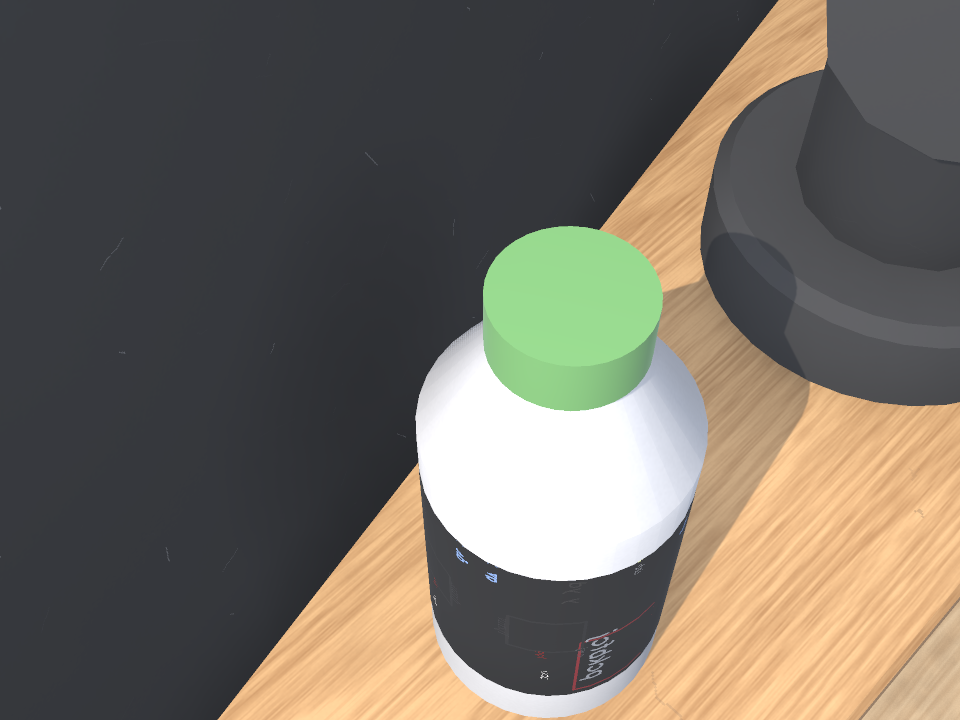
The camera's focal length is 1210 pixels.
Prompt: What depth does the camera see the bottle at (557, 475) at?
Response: The camera sees the bottle at (557, 475) at a depth of 210 millimetres.

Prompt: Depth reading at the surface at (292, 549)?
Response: The surface at (292, 549) lies at roughly 280 millimetres from the camera.

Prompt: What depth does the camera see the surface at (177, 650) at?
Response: The depth of the surface at (177, 650) is 251 millimetres.

